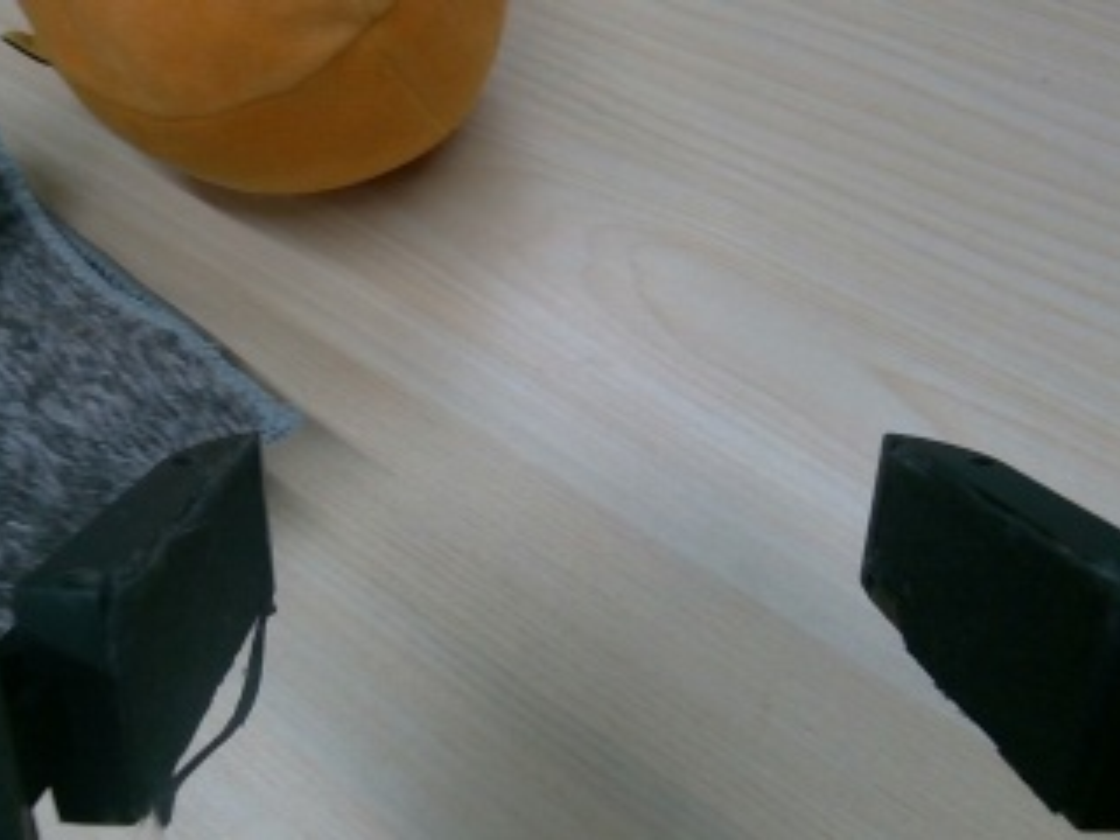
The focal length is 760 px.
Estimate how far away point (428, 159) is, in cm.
23.1
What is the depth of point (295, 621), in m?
0.169
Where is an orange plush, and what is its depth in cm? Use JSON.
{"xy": [285, 96], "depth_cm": 16.5}
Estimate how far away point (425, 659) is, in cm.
16.5
